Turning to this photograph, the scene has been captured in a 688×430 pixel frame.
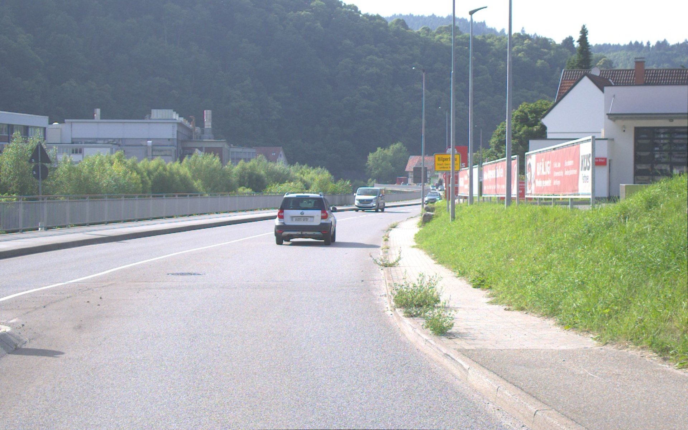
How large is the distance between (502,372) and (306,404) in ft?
5.53

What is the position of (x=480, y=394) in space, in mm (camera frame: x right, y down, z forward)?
(1084, 1431, 9603)

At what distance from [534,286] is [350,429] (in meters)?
8.52

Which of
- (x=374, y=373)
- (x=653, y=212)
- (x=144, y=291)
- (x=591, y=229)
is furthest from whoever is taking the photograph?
(x=144, y=291)

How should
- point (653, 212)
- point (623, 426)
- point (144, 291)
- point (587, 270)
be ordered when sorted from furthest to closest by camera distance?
point (144, 291), point (653, 212), point (587, 270), point (623, 426)

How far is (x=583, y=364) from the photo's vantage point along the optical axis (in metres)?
10.2

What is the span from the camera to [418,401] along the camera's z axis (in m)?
9.16

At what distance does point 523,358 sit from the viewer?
416 inches

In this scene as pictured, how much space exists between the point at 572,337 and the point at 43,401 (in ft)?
17.7

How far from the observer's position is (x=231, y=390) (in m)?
9.91

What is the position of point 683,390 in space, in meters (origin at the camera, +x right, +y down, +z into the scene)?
(2.46, 1.28, 8.83)

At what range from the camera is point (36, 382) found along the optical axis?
411 inches

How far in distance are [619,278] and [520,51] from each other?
15300mm

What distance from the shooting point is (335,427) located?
8272mm

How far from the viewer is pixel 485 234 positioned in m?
26.8

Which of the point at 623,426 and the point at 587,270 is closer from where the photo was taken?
the point at 623,426

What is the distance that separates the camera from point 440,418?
28.3 ft

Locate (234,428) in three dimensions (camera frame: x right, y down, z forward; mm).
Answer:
(-718, 1442, 8198)

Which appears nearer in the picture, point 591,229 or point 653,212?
point 653,212

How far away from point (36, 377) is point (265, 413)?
2.87 metres

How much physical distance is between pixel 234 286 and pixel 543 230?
5.42 m

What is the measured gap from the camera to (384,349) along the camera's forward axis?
12486mm

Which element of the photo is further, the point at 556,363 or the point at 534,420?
the point at 556,363
